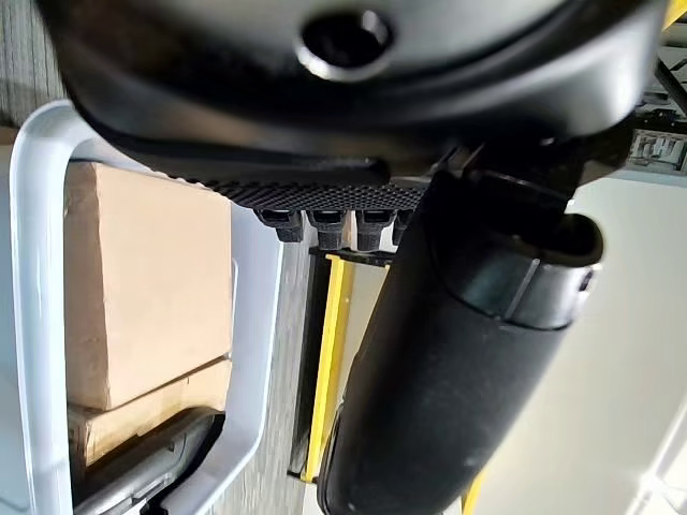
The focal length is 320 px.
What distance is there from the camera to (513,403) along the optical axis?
0.228ft

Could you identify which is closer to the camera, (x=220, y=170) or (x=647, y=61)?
(x=647, y=61)

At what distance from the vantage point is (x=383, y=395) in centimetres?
7.2

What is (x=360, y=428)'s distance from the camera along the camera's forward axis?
0.260 feet

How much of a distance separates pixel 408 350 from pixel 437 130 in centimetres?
4.1

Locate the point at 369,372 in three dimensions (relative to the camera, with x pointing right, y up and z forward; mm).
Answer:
(2, -23, 74)

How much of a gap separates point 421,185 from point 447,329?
0.106ft

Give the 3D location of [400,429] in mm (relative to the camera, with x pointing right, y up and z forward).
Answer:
(9, -36, 74)

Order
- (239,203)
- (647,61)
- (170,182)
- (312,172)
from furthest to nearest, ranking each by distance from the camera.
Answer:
(170,182)
(239,203)
(312,172)
(647,61)

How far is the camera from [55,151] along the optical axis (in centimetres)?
24.9

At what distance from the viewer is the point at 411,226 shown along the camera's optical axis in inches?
2.54

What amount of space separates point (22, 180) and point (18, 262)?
2.50 inches

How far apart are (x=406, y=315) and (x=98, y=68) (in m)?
0.062

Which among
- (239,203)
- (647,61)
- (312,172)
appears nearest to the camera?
(647,61)

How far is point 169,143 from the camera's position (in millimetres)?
60

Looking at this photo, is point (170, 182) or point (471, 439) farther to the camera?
point (170, 182)

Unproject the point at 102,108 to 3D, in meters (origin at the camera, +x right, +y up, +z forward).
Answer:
(-0.042, 0.026, 0.052)

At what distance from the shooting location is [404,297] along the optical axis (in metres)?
0.064

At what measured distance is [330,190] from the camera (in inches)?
3.22

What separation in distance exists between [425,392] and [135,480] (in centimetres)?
53.6

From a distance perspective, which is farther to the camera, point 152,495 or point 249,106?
point 152,495

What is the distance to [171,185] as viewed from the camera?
0.458 meters
